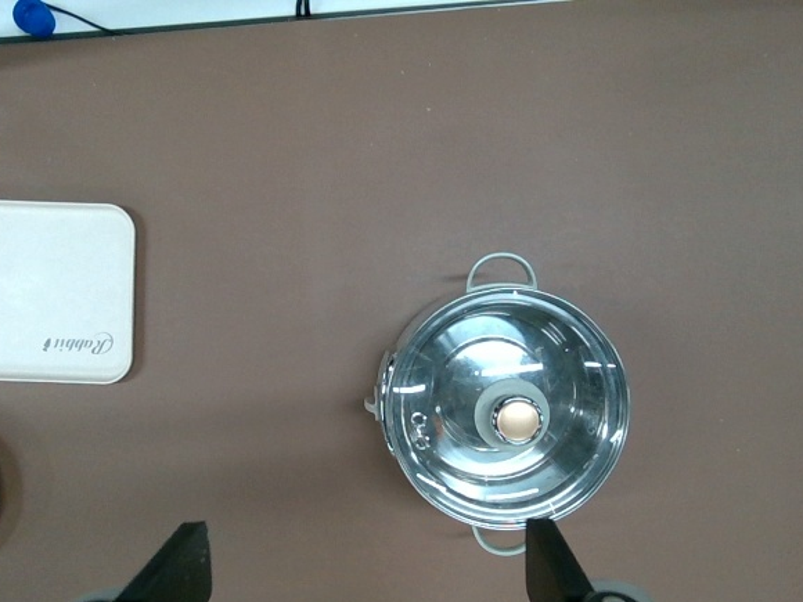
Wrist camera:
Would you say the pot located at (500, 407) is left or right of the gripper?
For alignment with the pot located at (500, 407), the direction of travel is right.
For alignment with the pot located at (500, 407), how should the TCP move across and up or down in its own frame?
To line the gripper up with the pot located at (500, 407) in its own frame, it should move 0.099 m right and 0.040 m down.
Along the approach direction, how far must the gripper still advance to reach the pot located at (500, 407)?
The forward distance from the fingertips along the gripper's pointing direction to the pot located at (500, 407) is 0.305 m.
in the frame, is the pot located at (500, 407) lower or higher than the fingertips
In the frame, the pot located at (500, 407) appears higher than the fingertips.
